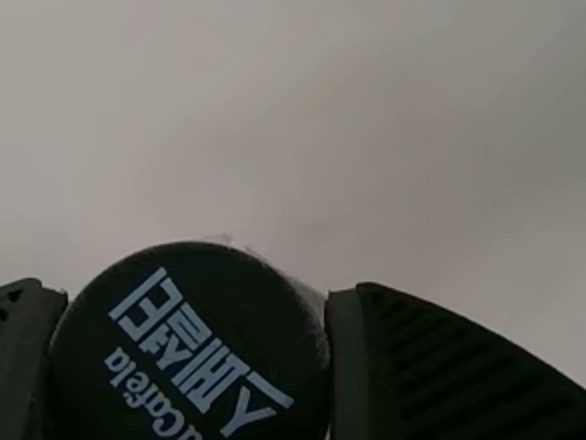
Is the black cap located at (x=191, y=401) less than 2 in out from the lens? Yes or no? no
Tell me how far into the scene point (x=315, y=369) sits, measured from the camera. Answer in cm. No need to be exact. It's 11 cm away.
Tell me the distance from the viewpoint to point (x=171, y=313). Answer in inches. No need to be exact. Point (x=171, y=313) sits about 4 in away.
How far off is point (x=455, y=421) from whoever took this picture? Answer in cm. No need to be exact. It's about 9 cm away.
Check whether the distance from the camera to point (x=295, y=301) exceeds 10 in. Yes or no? no
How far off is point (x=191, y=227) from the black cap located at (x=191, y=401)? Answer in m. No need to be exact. Just about 0.22 m.
